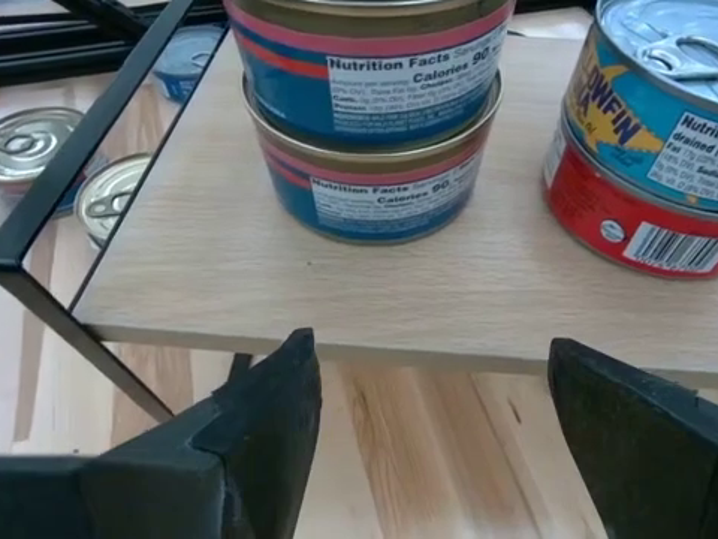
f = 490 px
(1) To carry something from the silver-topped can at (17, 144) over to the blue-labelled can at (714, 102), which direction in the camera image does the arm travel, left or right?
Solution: Right.
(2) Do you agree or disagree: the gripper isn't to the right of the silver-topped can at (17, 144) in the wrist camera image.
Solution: Disagree.
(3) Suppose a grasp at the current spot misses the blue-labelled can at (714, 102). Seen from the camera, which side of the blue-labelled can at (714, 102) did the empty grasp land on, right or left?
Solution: Left.
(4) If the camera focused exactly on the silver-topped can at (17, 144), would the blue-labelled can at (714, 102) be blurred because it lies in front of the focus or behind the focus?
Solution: In front of the focus.
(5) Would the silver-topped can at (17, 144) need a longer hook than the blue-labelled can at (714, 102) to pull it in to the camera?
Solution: Yes.
